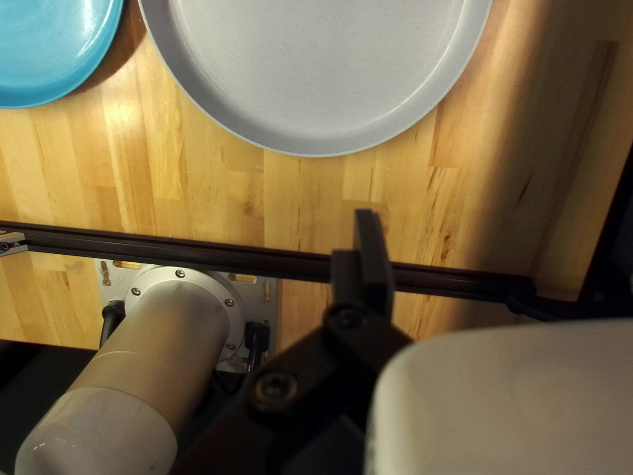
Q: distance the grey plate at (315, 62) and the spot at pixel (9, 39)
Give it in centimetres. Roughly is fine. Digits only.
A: 25
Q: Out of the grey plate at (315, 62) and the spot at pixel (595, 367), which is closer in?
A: spot at pixel (595, 367)
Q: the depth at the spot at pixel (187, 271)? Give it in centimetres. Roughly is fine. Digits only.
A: 46
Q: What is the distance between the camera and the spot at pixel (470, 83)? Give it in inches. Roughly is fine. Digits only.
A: 14
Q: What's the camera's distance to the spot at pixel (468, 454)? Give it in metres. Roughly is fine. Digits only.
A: 0.06
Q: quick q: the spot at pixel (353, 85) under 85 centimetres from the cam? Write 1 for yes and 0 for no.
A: 1
